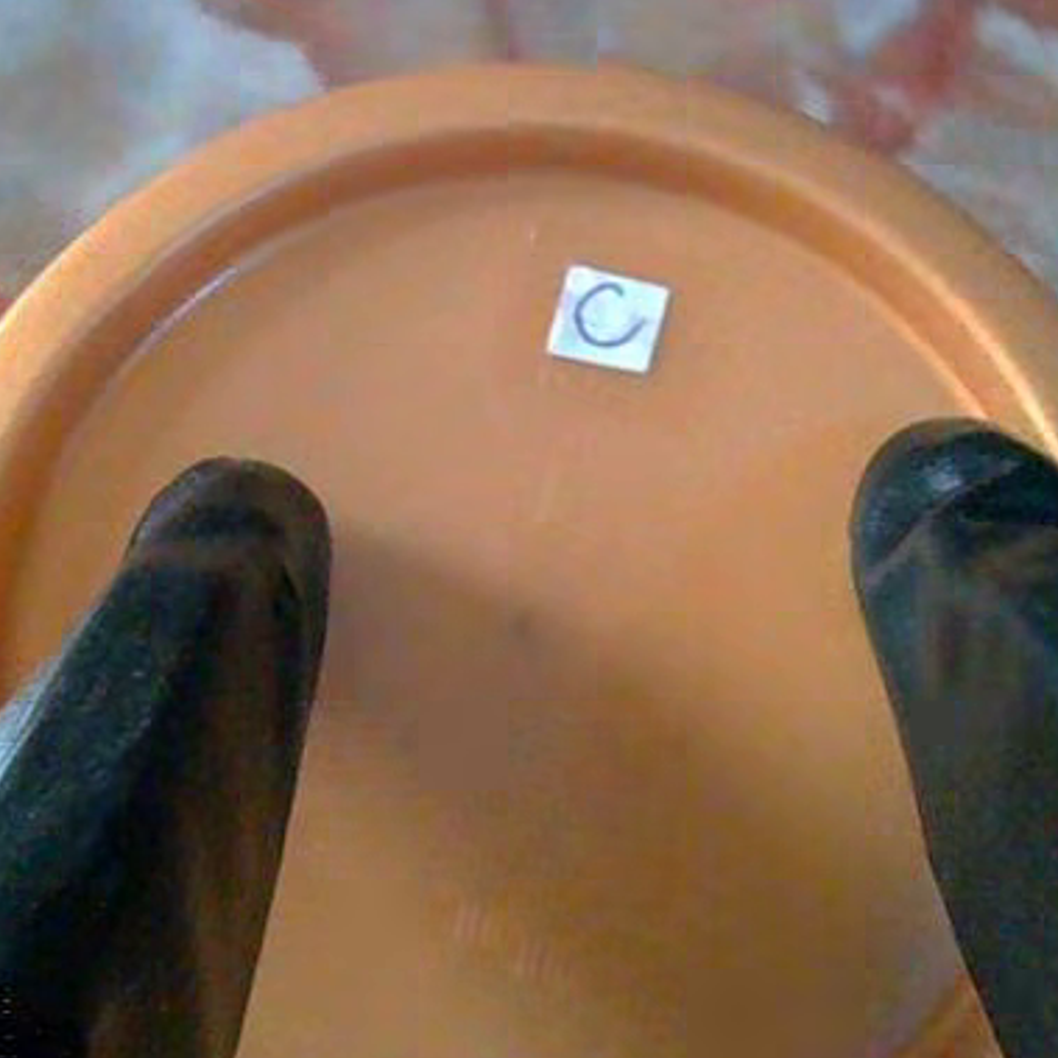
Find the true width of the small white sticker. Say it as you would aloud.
one centimetre
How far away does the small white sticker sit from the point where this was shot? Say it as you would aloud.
twelve centimetres
